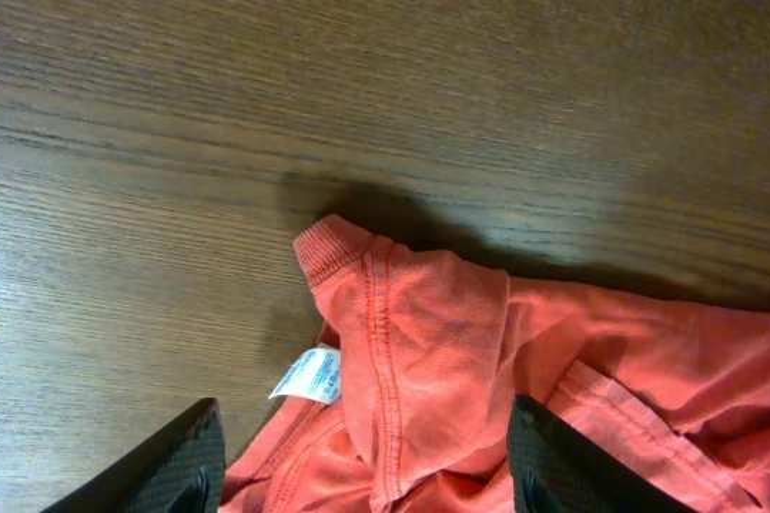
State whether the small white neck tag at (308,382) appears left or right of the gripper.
left
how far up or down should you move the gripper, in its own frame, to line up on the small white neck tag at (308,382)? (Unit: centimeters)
down 6.8
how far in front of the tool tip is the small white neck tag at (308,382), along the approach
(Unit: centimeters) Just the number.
8.9
